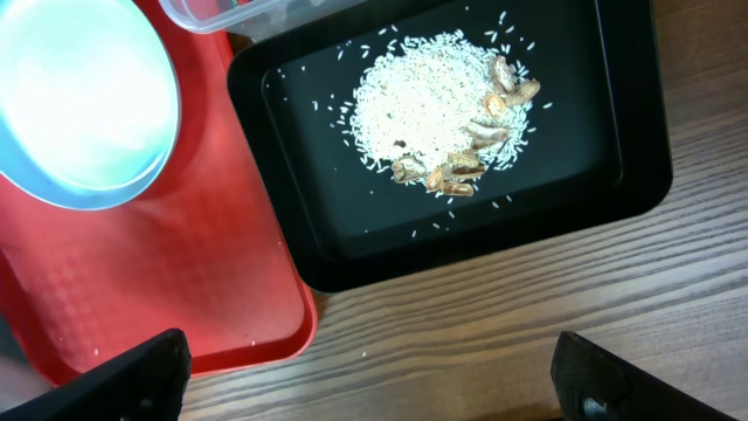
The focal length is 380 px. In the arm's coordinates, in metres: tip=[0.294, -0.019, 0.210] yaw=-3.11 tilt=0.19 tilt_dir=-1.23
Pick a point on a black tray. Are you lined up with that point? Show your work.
Black tray: pixel (588, 179)
Spot straight below the gripper: (388, 188)
Gap right in the image ~ 0.153 m
Gap up in the image ~ 0.009 m
Image right, in the arm's axes = (cos(yaw), sin(yaw)) = (cos(-3.11), sin(-3.11)) = (-1.000, -0.032)
Image up, in the arm's axes = (-sin(yaw), cos(yaw)) = (0.032, -1.000)
Move = gap right * image right + gap up * image up = 0.153 * (-1.000, -0.032) + 0.009 * (0.032, -1.000) = (-0.153, -0.014) m
Goal = tip + move = (0.294, -0.019) + (-0.153, -0.014) = (0.141, -0.033) m
Distance to move = sqrt((-0.153)**2 + (-0.014)**2) = 0.154 m
Lined up (within 0.02 m)? 0.154 >= 0.02, so no
